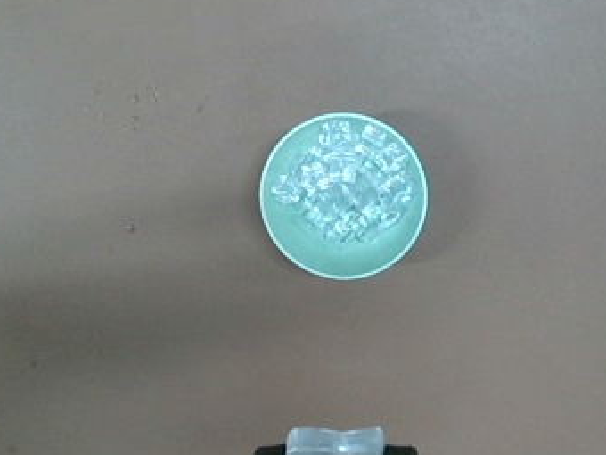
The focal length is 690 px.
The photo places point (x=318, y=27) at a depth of 576mm.
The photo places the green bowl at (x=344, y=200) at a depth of 574mm.
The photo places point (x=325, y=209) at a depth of 578mm.
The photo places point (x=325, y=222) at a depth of 581mm.
